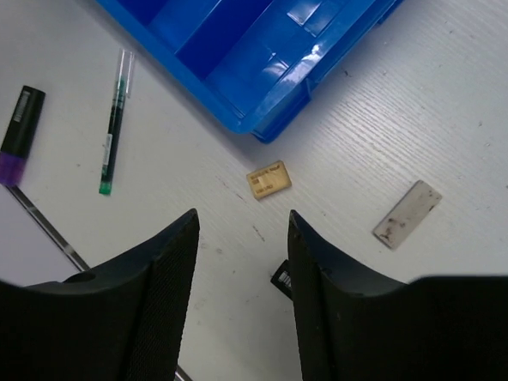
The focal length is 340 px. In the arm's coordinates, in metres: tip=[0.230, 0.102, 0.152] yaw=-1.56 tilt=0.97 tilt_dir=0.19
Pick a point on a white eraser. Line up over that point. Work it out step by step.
White eraser: pixel (407, 214)
Going straight down, the gripper lands at: (289, 209)
Error right in the image: about 0.092 m
Error up in the image: about -0.002 m
Image right, in the arm's axes = (cos(yaw), sin(yaw)) = (cos(-1.56), sin(-1.56)) = (0.011, -1.000)
Image up, in the arm's axes = (-sin(yaw), cos(yaw)) = (1.000, 0.011)
Move = error right * image right + error up * image up = 0.092 * (0.011, -1.000) + (-0.002) * (1.000, 0.011) = (-0.001, -0.092) m
Goal = tip + move = (0.230, 0.102) + (-0.001, -0.092) = (0.229, 0.010) m
Length of the move = sqrt((-0.001)^2 + (-0.092)^2) = 0.092 m
Lined up already (within 0.02 m)? 0.092 >= 0.02, so no
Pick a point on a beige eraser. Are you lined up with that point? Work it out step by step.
Beige eraser: pixel (269, 181)
Going straight down, the gripper lands at: (289, 209)
Error right in the image: about -0.015 m
Error up in the image: about 0.023 m
Image right, in the arm's axes = (cos(yaw), sin(yaw)) = (cos(-1.56), sin(-1.56)) = (0.011, -1.000)
Image up, in the arm's axes = (-sin(yaw), cos(yaw)) = (1.000, 0.011)
Move = error right * image right + error up * image up = -0.015 * (0.011, -1.000) + 0.023 * (1.000, 0.011) = (0.023, 0.015) m
Goal = tip + move = (0.230, 0.102) + (0.023, 0.015) = (0.253, 0.117) m
Length of the move = sqrt(0.023^2 + 0.015^2) = 0.027 m
Lined up (within 0.02 m)? 0.027 >= 0.02, so no
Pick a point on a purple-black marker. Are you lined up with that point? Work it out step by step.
Purple-black marker: pixel (19, 135)
Going straight down, the gripper lands at: (289, 209)
Error right in the image: about -0.279 m
Error up in the image: about 0.071 m
Image right, in the arm's axes = (cos(yaw), sin(yaw)) = (cos(-1.56), sin(-1.56)) = (0.011, -1.000)
Image up, in the arm's axes = (-sin(yaw), cos(yaw)) = (1.000, 0.011)
Move = error right * image right + error up * image up = -0.279 * (0.011, -1.000) + 0.071 * (1.000, 0.011) = (0.068, 0.280) m
Goal = tip + move = (0.230, 0.102) + (0.068, 0.280) = (0.298, 0.382) m
Length of the move = sqrt(0.068^2 + 0.280^2) = 0.288 m
Lined up (within 0.02 m)? 0.288 >= 0.02, so no
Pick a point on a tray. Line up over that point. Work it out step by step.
Tray: pixel (265, 64)
Going straight down, the gripper lands at: (289, 209)
Error right in the image: about -0.021 m
Error up in the image: about 0.125 m
Image right, in the arm's axes = (cos(yaw), sin(yaw)) = (cos(-1.56), sin(-1.56)) = (0.011, -1.000)
Image up, in the arm's axes = (-sin(yaw), cos(yaw)) = (1.000, 0.011)
Move = error right * image right + error up * image up = -0.021 * (0.011, -1.000) + 0.125 * (1.000, 0.011) = (0.125, 0.022) m
Goal = tip + move = (0.230, 0.102) + (0.125, 0.022) = (0.355, 0.124) m
Length of the move = sqrt(0.125^2 + 0.022^2) = 0.127 m
Lined up already (within 0.02 m)? 0.127 >= 0.02, so no
